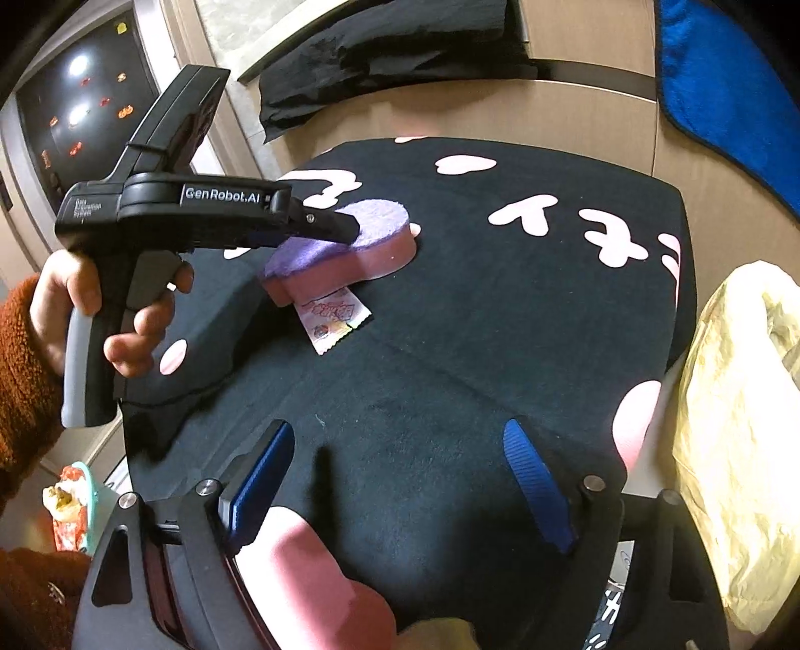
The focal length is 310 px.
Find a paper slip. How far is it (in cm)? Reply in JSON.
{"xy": [331, 317], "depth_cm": 19.1}
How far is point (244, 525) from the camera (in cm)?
6.4
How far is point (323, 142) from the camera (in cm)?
59.6
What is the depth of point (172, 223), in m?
0.10
